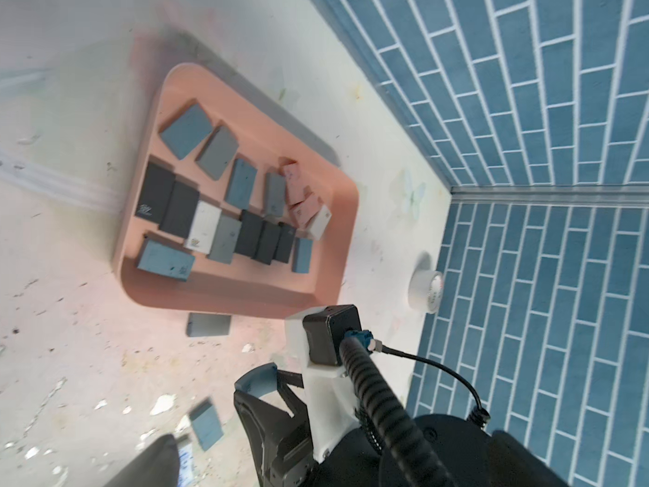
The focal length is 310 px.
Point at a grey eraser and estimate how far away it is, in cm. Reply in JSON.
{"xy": [213, 158], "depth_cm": 30.0}
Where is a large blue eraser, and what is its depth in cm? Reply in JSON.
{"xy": [188, 129], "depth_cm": 28.0}
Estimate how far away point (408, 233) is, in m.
0.66
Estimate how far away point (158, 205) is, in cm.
26.9
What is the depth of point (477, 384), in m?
0.75
